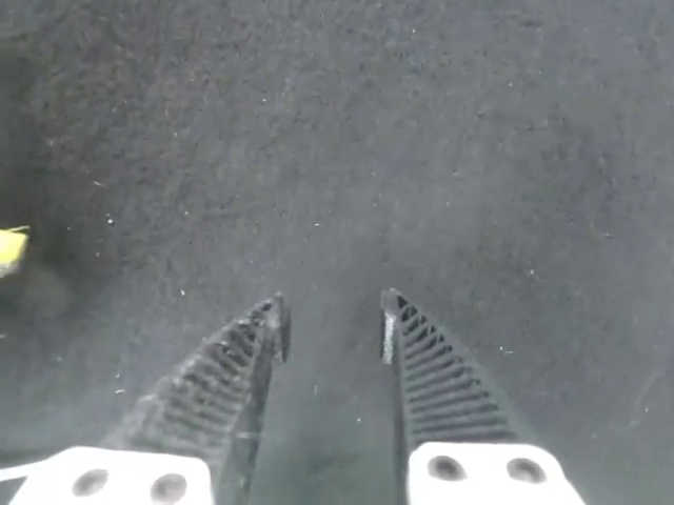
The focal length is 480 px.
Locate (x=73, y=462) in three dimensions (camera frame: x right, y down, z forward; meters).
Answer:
(-0.041, 0.034, 0.076)

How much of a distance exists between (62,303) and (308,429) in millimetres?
95

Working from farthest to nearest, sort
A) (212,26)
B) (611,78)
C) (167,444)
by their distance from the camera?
(611,78), (212,26), (167,444)

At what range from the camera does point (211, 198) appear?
6.52 inches

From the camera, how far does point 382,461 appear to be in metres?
0.181

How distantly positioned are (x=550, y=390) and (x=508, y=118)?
0.109 m

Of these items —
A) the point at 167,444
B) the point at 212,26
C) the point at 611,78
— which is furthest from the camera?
the point at 611,78

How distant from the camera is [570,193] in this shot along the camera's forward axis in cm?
18.8

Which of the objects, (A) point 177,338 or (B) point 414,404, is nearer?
(B) point 414,404

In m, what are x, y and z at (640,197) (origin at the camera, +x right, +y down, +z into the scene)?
(0.125, -0.020, 0.194)

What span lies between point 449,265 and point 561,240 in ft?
0.156

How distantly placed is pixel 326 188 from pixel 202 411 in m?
0.100

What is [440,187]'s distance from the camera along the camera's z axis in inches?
7.06

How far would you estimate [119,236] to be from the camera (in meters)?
0.161

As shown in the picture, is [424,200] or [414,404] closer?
[414,404]

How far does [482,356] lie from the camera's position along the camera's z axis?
18.6cm

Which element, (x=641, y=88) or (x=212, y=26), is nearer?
(x=212, y=26)

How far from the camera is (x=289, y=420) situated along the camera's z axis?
17.4cm

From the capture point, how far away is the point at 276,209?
0.556ft

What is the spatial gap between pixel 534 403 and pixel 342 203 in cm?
11.0

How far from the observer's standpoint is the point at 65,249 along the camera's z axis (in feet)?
0.520

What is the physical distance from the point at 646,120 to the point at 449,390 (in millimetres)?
163

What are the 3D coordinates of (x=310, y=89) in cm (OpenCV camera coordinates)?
(-0.8, -5.6, 17.0)
